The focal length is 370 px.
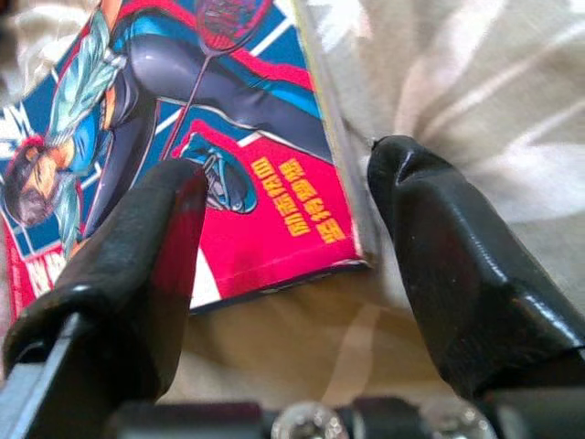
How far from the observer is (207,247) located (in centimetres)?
11.6

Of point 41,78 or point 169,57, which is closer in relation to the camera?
point 169,57

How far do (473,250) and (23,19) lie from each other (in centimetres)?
30.5

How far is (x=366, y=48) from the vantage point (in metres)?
0.105

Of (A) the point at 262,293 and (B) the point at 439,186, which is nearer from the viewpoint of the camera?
(B) the point at 439,186

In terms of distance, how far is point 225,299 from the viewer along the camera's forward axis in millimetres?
114

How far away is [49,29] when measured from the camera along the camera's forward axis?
217mm

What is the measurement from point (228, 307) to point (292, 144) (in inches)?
2.30

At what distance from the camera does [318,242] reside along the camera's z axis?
3.94 inches

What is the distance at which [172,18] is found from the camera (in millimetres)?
137

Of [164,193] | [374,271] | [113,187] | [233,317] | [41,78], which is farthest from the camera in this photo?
[41,78]

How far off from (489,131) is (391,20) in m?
0.042

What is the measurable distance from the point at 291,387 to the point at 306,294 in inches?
1.28

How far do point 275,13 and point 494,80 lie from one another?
0.069m

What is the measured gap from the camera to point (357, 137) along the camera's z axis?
0.106 m

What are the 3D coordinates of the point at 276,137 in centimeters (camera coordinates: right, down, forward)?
(-0.4, -2.4, 11.1)

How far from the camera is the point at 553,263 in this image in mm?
77

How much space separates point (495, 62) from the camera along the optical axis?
8.6 centimetres

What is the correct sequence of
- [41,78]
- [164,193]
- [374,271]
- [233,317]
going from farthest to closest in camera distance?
[41,78] > [233,317] > [374,271] > [164,193]

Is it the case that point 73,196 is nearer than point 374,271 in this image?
No

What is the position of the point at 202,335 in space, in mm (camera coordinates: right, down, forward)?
(-31, 43, 131)

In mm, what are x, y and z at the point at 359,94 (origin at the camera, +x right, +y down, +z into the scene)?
(20, -35, 106)
